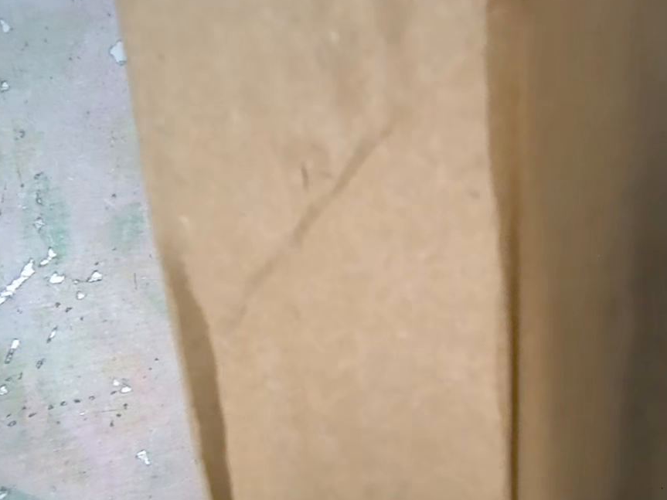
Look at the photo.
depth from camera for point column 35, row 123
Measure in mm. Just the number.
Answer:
242
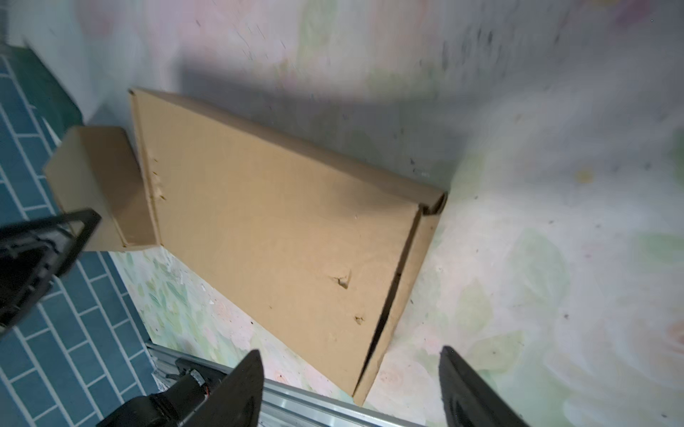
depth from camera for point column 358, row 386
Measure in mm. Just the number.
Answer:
181
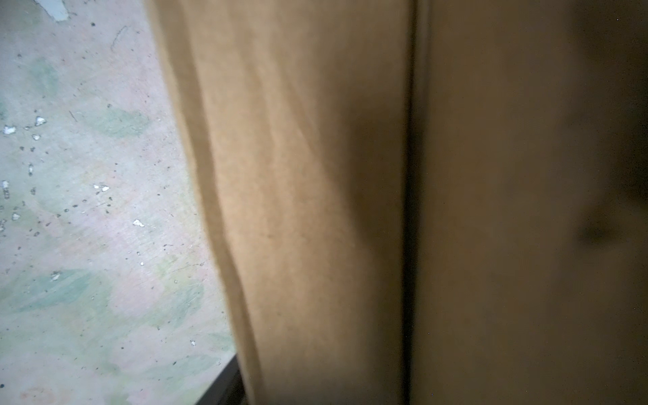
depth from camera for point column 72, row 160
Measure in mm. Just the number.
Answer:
153
